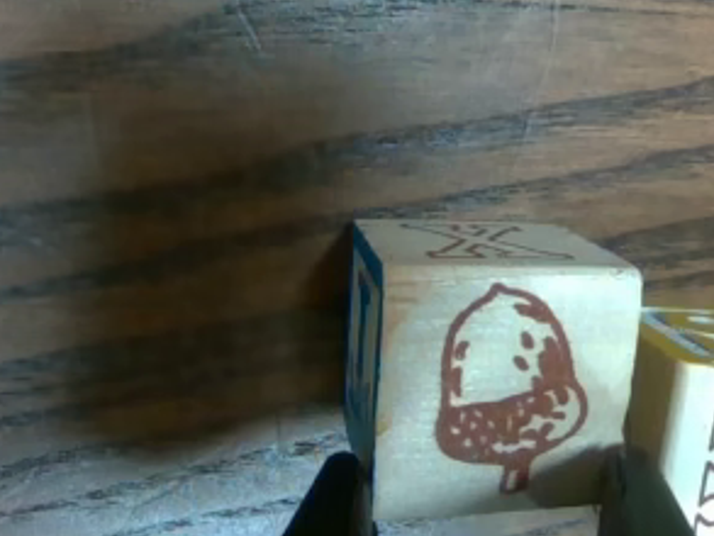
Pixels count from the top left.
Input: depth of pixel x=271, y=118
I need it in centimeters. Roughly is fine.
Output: Roughly 11 cm
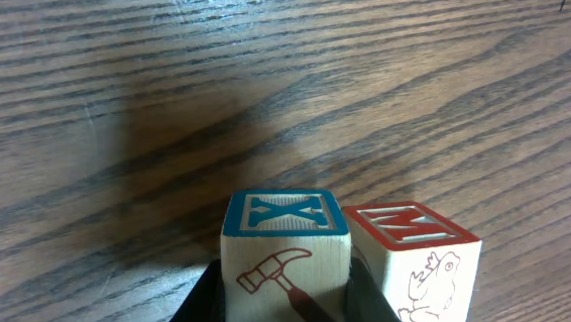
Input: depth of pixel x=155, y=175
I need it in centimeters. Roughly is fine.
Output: Roughly 9 cm
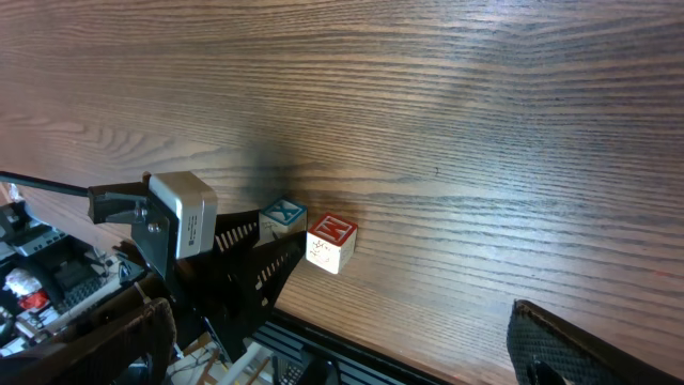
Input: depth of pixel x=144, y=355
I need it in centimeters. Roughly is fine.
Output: Roughly 8 cm
